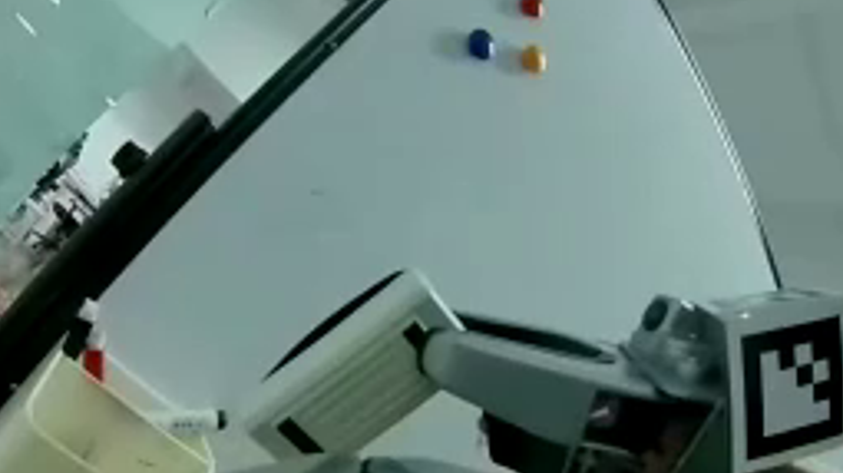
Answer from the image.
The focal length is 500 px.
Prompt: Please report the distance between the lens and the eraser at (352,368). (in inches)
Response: About 8.5 in.

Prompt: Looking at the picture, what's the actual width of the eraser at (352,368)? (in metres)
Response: The eraser at (352,368): about 0.057 m.

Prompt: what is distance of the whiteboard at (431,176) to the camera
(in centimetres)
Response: Maybe 42.4 cm.

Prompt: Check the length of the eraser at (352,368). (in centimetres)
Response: Best guess, 10.7 cm.

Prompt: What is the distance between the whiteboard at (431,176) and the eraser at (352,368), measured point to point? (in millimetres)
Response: Estimated: 238 mm.

